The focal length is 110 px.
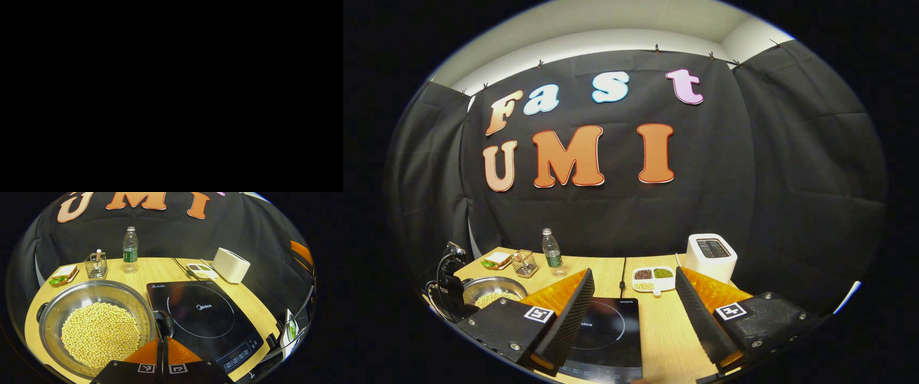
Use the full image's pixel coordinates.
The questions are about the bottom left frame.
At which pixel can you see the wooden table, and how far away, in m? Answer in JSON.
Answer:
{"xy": [154, 265], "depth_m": 0.511}

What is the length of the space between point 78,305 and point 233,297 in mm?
568

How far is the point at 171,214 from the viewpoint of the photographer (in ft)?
1.612

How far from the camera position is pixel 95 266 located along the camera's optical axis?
31.3 centimetres

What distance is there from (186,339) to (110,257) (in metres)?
0.688

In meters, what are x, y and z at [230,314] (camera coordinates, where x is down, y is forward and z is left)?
(0.084, 0.251, -0.170)

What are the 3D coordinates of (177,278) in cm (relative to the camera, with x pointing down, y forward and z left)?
(-5.0, 44.9, -2.7)

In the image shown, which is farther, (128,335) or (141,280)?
(141,280)

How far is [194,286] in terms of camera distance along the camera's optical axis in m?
0.328

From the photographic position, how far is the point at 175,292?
28.8 centimetres

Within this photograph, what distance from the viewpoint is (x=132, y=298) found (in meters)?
0.226

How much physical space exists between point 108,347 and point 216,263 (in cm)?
64.6

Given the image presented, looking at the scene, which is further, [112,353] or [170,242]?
[170,242]

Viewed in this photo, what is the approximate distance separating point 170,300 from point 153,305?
45 mm

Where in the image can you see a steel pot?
(51,314)

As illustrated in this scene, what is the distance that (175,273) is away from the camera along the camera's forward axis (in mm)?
476

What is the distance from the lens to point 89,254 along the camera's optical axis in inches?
19.46

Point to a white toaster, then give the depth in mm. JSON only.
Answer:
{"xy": [230, 265], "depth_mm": 459}

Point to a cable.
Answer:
(190, 273)

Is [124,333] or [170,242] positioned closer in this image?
[124,333]

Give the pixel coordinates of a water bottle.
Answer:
[130,249]

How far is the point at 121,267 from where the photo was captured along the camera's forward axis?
0.448 metres

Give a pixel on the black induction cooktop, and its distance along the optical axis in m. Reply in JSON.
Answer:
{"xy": [203, 314], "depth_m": 0.239}
